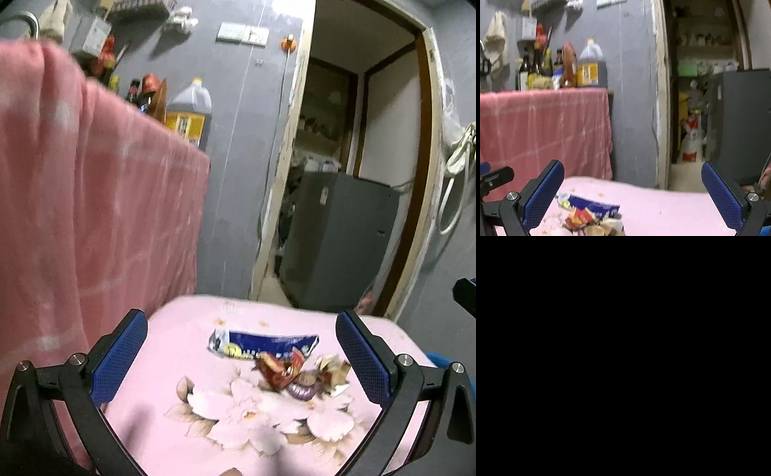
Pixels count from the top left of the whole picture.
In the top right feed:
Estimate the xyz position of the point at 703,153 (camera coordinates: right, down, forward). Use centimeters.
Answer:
(80.8, 37.2, 153.7)

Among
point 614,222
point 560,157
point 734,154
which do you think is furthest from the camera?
point 734,154

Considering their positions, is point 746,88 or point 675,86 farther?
point 675,86

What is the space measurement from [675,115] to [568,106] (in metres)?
1.228

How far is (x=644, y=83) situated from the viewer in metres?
0.720

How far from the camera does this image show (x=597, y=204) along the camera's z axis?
30.5 cm

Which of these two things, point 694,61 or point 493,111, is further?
point 694,61

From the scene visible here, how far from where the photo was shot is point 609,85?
775 mm

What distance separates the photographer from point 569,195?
1.046 ft

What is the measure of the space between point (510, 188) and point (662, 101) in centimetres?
65.0

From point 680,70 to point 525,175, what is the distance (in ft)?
5.659

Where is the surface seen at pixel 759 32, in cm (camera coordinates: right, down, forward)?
(122.2, -78.3, 97.1)

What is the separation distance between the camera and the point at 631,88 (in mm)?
740

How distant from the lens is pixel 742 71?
0.831 m

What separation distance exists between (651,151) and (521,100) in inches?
23.64

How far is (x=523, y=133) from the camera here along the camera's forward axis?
325mm

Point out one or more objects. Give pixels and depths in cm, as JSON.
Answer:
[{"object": "pink cloth", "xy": [525, 127], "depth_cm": 33.1}, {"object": "open doorway", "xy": [720, 85], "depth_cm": 94.9}, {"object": "big oil jug", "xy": [591, 66], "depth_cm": 70.1}]

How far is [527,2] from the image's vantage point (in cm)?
65.9
